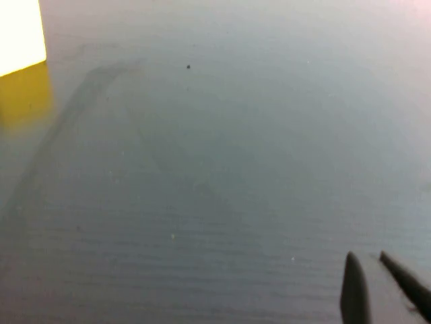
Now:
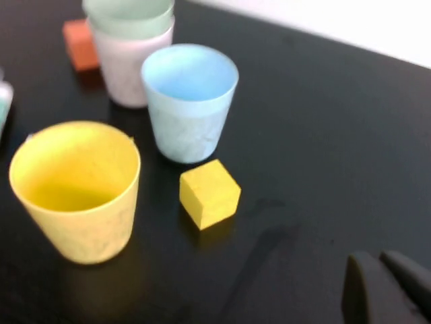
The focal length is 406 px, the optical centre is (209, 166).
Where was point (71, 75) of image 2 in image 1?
out of view
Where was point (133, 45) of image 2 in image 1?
out of view
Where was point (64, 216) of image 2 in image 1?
out of view
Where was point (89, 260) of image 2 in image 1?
out of view
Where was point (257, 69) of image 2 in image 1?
out of view
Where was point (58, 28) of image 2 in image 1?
out of view
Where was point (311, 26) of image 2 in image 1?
out of view
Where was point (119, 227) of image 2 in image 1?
out of view
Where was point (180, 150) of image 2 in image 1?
out of view
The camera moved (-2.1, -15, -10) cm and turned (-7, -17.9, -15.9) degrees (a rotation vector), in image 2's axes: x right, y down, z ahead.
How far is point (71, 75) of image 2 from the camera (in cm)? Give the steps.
Match in image 1: out of view, so can't triangulate
Estimated depth ≈ 45.4 cm
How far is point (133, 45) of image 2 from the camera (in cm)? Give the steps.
Match in image 1: out of view, so can't triangulate
Estimated depth ≈ 36.3 cm
